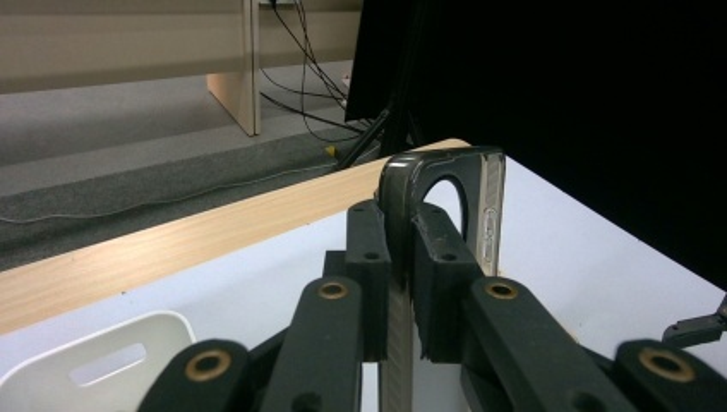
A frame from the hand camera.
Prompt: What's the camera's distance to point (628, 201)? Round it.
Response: 97 cm

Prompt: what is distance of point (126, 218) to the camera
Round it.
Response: 131 cm

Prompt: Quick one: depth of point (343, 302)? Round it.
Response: 7 cm

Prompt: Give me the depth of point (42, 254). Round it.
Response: 116 cm

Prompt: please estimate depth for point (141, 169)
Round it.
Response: 152 cm

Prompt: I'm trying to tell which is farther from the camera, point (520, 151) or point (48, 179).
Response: Point (48, 179)

